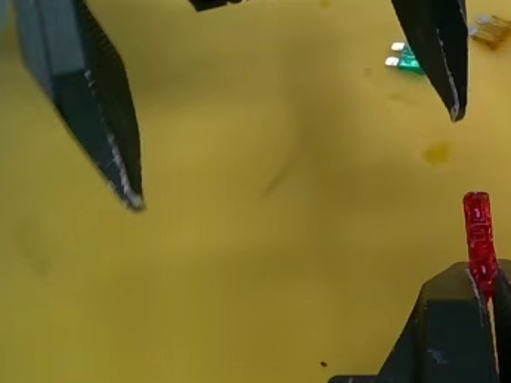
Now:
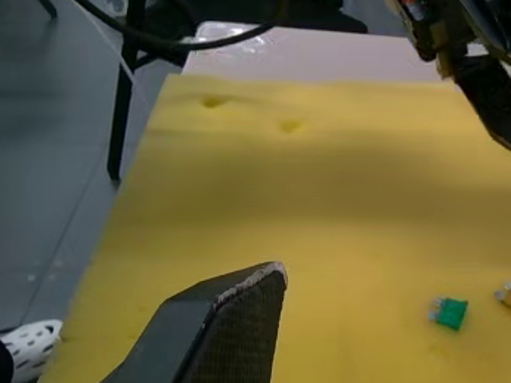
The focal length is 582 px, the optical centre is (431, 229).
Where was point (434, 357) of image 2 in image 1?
[398, 105]
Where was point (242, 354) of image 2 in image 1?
on the gripper
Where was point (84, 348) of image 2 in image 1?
[8, 149]
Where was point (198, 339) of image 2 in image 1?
on the gripper
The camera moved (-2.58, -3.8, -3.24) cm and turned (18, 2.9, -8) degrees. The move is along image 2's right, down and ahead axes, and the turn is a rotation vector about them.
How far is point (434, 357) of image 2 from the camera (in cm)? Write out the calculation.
Match in image 1: (398, 105)
Lens distortion: small
Without the rotation = (398, 105) rotated by (-18, -2.9, 8) degrees = (374, 284)
Disparity in y = 284 - 357 = -73 px
Pixels from centre = 284 - 229 = 55 px
Depth = (focal length * move down - pixels from centre * move ahead) / disparity = (582 * (-3.8) - 55 * (-3.24)) / (-73) = (-2211.6 - (-178.2)) / (-73) = -2033.4 / (-73) = 27.9 cm
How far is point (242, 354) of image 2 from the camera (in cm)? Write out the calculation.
Match in image 1: it moves with the camera, so can't triangulate
Depth: about 8.0 cm
